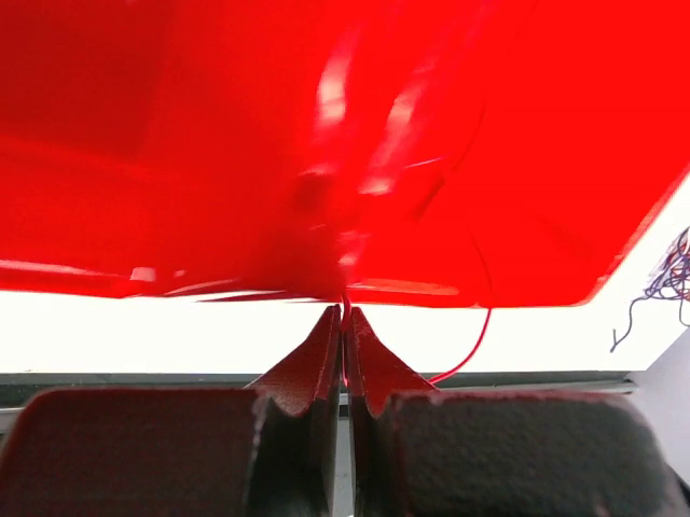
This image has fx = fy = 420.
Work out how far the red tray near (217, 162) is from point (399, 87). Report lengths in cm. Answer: Approximately 6.8 cm.
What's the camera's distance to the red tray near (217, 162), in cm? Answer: Approximately 13.1 cm.
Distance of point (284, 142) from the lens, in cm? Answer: Approximately 13.8 cm.
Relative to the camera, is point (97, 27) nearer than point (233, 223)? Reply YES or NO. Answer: YES.
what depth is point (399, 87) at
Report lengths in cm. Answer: Approximately 14.7 cm.
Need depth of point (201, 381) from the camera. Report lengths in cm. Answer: Approximately 18.7 cm.
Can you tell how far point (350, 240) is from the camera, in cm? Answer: Approximately 17.1 cm.
